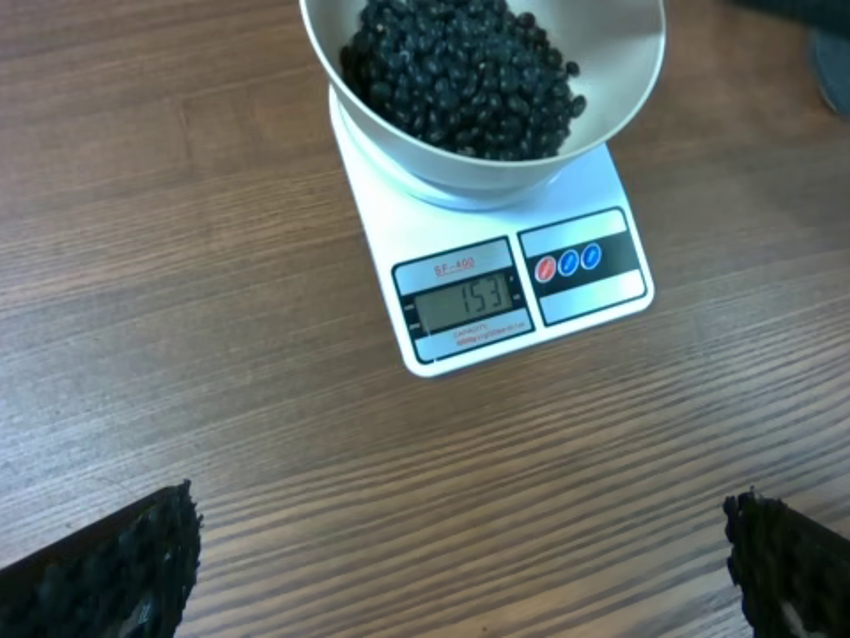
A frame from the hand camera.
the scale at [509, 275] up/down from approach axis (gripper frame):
5 centimetres down.
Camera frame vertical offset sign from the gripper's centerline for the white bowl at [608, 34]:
Up.
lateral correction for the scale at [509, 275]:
Right.
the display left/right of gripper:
Left.
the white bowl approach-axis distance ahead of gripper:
27 centimetres.
